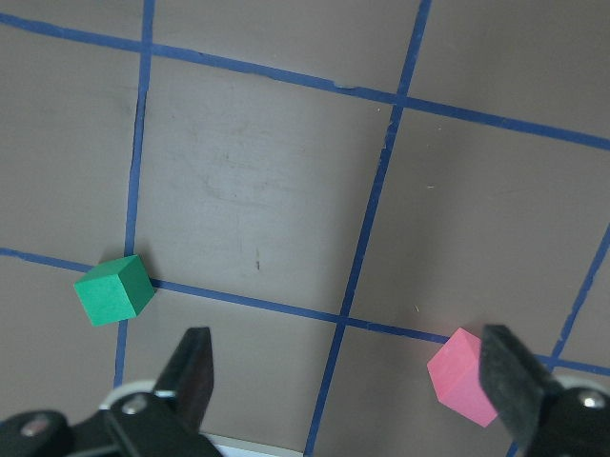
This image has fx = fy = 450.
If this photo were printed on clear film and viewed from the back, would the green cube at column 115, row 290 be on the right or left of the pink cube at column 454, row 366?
right
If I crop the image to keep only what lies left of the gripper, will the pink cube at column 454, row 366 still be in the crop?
no
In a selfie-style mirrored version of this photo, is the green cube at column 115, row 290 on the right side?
yes
